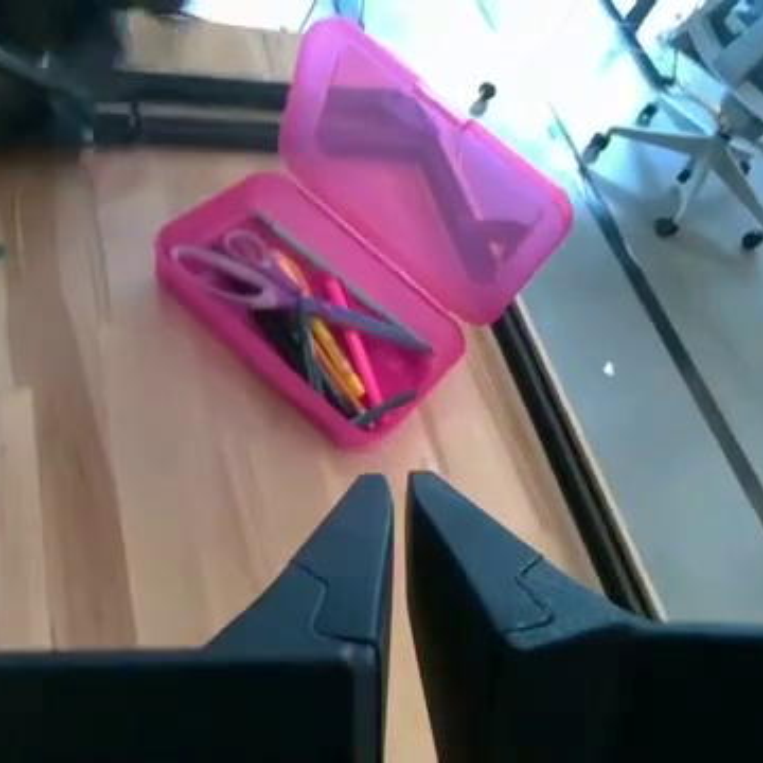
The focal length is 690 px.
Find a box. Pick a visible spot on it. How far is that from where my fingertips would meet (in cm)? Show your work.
Where the fingertips would meet: at (390, 503), depth ≈ 10.9 cm
Box: at (433, 219), depth ≈ 48.9 cm
Forward = object depth − fingertip depth = 48.9 − 10.9 = 38.0 cm
Right of the fingertips ≈ 6.7 cm
Down from the fingertips ≈ -13.7 cm
Distance = √(forward² + right² + down²) = √(38.0² + 6.7² + (-13.7)²) = 40.9 cm
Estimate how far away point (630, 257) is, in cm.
205.7
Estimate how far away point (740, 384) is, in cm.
191.0
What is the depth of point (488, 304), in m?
0.500
